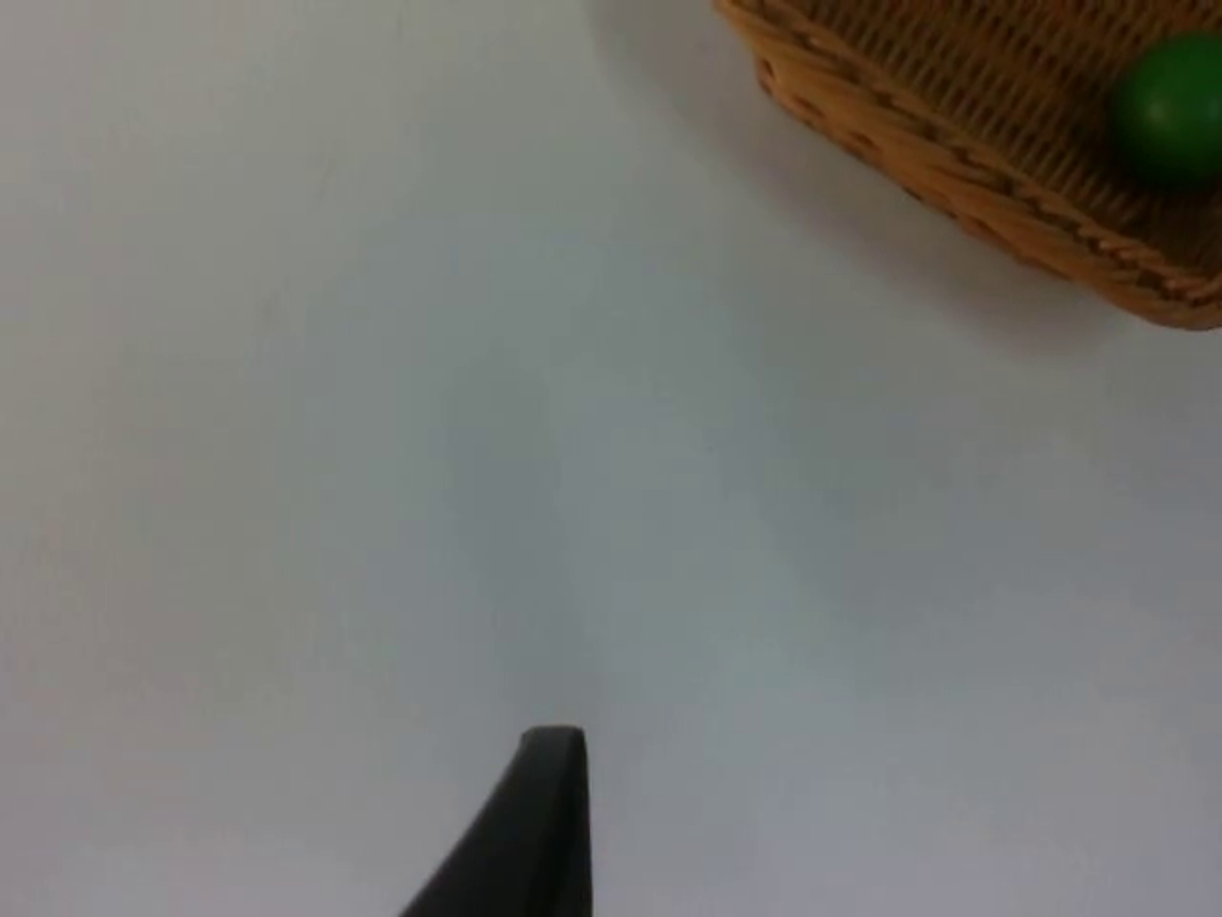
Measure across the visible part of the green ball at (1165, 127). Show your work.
Actual size: about 4.1 cm
Endpoints: (1165, 42), (1165, 184)
Size in the image = 184 - 42 = 142 px
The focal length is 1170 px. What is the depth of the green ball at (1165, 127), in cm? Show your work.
Distance = focal length * actual size / size in the image = 1170 * 4.1 / 142 = 33.8 cm
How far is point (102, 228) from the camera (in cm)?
36.4
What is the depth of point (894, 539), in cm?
35.9
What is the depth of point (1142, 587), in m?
0.360
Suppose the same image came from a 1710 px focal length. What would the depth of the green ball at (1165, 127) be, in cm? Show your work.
Distance = focal length * actual size / size in the image = 1710 * 4.1 / 142 = 49.4 cm
